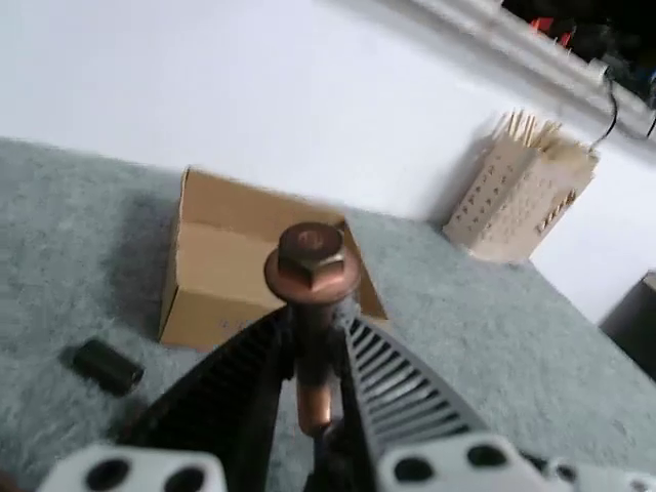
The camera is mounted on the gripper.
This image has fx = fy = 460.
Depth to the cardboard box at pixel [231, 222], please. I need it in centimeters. 43 cm.
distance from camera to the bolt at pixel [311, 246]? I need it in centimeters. 10 cm.
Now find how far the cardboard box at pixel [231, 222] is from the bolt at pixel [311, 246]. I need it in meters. 0.34 m.
